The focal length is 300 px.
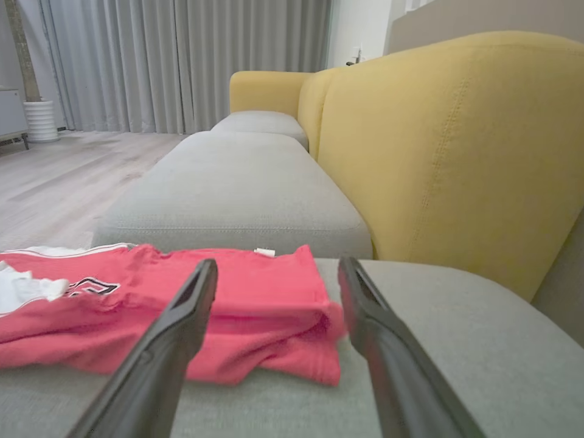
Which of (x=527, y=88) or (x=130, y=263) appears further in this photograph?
(x=527, y=88)

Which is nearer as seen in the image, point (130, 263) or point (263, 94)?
point (130, 263)

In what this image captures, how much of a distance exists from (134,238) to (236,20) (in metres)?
3.328

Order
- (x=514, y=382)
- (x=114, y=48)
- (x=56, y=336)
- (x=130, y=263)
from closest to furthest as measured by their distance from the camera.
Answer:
(x=56, y=336) → (x=514, y=382) → (x=130, y=263) → (x=114, y=48)

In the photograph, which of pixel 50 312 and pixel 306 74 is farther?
pixel 306 74

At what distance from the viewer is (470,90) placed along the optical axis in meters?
0.456

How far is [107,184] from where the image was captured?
1.729 meters

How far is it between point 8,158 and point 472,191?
2.980 m

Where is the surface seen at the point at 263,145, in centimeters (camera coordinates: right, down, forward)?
(-11.0, -28.1, 116.8)

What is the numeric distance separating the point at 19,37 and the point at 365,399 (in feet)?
12.070

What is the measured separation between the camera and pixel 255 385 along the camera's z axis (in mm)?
204

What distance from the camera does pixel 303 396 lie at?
0.202m

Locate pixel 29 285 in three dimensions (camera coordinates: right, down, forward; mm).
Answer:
(-255, 63, 266)

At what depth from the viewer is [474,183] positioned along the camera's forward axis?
19.18 inches

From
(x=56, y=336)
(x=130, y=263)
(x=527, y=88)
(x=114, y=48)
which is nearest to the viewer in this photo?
(x=56, y=336)

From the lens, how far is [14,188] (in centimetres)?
157.1

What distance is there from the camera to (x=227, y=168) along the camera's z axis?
812mm

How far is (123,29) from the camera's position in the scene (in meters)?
3.071

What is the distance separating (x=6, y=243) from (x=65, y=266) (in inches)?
43.25

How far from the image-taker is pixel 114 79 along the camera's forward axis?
3231mm

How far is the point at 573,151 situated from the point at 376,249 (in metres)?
0.342

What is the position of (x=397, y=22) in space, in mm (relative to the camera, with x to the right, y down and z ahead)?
(487, -907, 1471)

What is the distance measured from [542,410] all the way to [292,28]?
365.0cm
